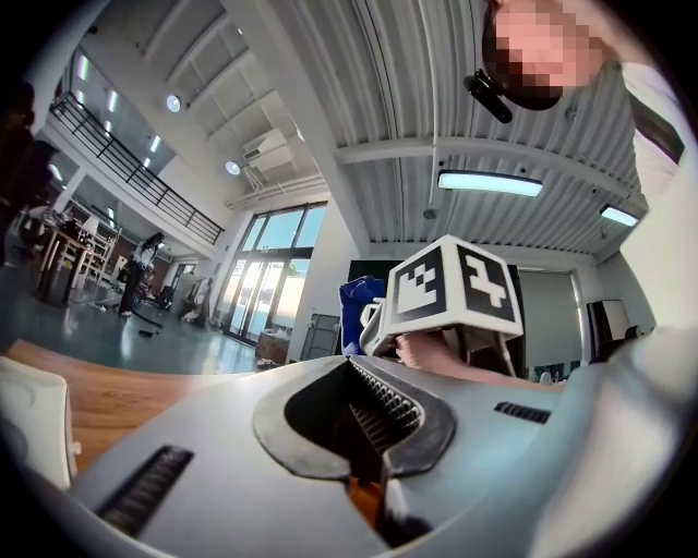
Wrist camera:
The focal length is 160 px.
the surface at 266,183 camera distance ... 17 feet
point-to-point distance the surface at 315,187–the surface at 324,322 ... 13 feet
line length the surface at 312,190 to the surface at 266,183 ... 7 feet
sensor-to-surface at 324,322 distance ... 10 feet
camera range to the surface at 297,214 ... 17 feet
